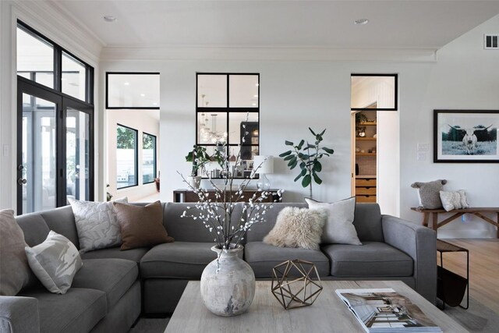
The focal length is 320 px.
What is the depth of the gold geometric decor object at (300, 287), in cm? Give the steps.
Edges: (271, 286), (322, 286)
Actual span ≈ 28.1 cm
Span in the image = 322 - 271 = 51 px
Distance from the camera = focal length * actual span / span in the image = 320 * 28.1 / 51 = 176.3 cm
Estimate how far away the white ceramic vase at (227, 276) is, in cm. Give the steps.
Edges: (230, 248), (230, 316)
Actual span ≈ 32.1 cm
Span in the image = 316 - 248 = 68 px
Distance from the camera = focal length * actual span / span in the image = 320 * 32.1 / 68 = 151.1 cm
